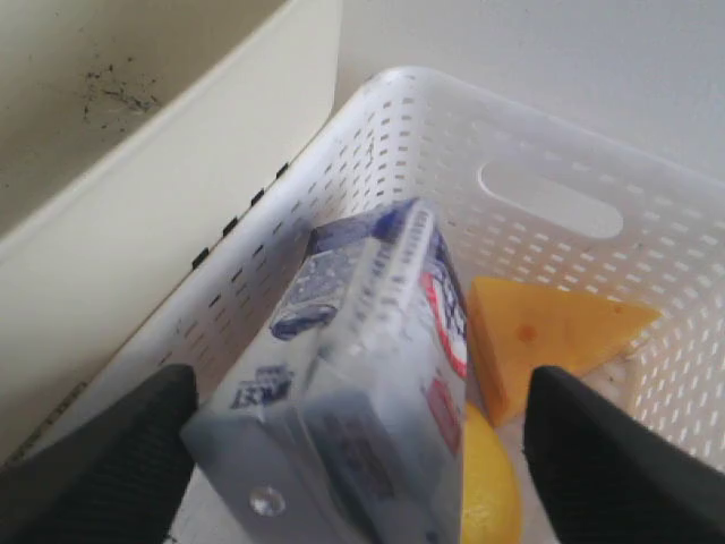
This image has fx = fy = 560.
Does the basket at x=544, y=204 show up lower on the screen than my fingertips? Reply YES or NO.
NO
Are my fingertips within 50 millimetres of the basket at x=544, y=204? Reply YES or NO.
NO
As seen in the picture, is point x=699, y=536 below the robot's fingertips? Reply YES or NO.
YES
